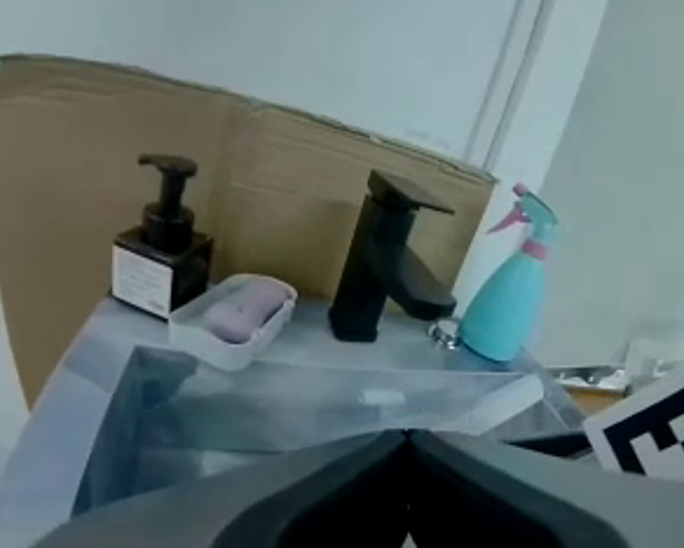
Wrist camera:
> Let me know the depth of the spot at (193, 305). Use inches. No need to be exact. Digits only.
12
> How far is the spot at (378, 141) from where the picture was taken? Use inches. No need to be exact. Digits only.
15
> I'd like the distance from the camera to the spot at (188, 326). Use inches. No need to be exact. Digits only.
11
> Tell me the distance between the camera and the spot at (247, 33). Use inches. No need to be exact. Digits only.
13
> Find the real distance, not the image one, between the spot at (85, 141) and the spot at (378, 141). Use inches. No need to be exact. Digits only.
13
> How far into the scene is the spot at (85, 141), counting from the camera? Use inches. No need to be exact. Digits only.
13
> Is the spot at (500, 167) set back farther from the camera than the spot at (326, 375)?
yes
